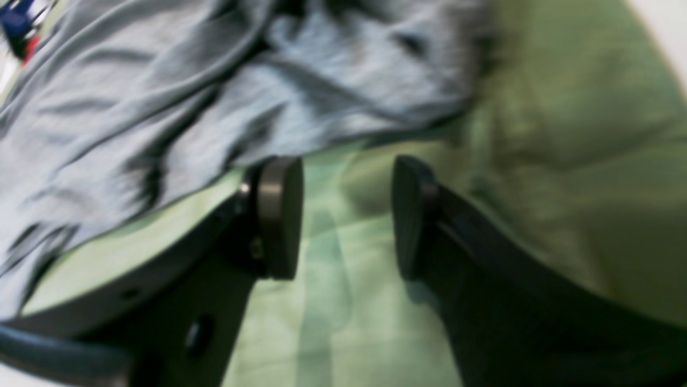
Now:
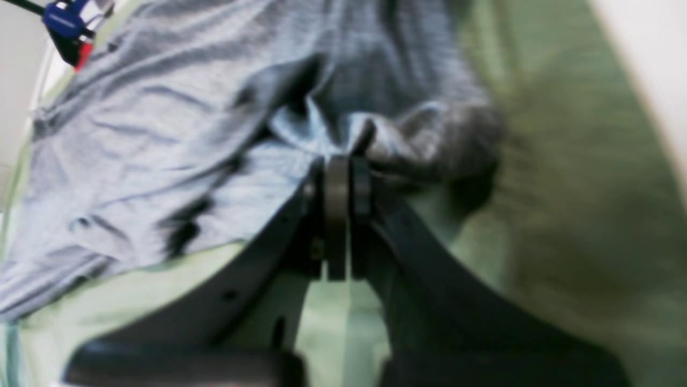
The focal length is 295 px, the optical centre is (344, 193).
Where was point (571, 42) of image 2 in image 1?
out of view
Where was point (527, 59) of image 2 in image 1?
out of view
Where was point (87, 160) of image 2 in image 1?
[33, 150]
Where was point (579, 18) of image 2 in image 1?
out of view
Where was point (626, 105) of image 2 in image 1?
out of view
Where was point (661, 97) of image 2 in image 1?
out of view
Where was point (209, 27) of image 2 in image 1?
out of view
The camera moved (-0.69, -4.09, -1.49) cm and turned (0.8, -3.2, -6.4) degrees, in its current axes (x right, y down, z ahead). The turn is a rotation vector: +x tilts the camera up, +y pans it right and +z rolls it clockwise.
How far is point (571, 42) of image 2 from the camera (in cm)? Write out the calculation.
Same point in image 1: out of view, so can't triangulate
Depth ≈ 12.5 cm
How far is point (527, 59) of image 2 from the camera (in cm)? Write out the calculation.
Same point in image 1: out of view, so can't triangulate
Depth ≈ 13.3 cm
